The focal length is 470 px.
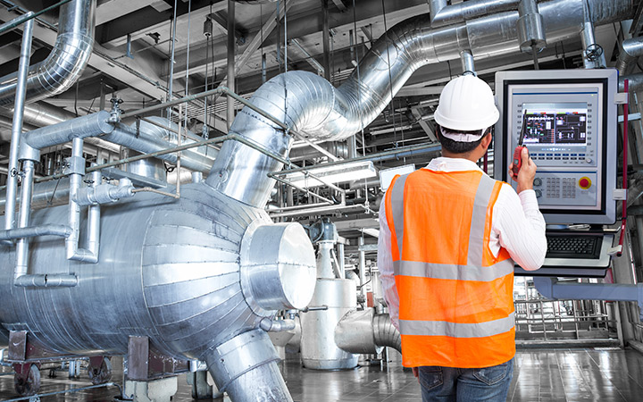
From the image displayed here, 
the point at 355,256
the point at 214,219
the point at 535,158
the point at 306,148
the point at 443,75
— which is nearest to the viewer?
the point at 535,158

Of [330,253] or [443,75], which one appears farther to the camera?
[330,253]

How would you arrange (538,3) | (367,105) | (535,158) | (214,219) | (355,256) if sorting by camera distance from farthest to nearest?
(355,256) → (367,105) → (538,3) → (214,219) → (535,158)

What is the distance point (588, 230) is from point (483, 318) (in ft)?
4.66

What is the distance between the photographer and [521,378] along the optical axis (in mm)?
8289

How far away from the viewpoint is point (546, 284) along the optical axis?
2.83 meters

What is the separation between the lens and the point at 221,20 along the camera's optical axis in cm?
720

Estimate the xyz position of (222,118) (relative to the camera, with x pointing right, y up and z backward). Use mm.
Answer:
(-2052, 1718, -9852)

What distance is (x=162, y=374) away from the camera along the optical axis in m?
4.43

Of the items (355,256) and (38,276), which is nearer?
(38,276)

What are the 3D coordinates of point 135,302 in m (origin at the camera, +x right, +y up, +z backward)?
(-1.63, -0.89, -4.14)

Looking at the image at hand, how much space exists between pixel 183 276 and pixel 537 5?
4.19 meters

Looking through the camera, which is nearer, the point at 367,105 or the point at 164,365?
the point at 164,365

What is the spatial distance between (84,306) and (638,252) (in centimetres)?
1115

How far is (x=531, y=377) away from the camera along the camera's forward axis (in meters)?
8.34

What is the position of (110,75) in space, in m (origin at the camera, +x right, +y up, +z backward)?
(-3.40, 2.02, -7.62)

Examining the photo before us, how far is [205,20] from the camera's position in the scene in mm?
7035

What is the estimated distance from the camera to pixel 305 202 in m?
14.9

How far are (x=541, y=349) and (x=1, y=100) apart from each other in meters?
13.0

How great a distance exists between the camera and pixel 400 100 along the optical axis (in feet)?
31.2

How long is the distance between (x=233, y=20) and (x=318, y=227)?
613 cm

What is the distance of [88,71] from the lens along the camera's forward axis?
8.24 metres

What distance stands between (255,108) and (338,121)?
186cm
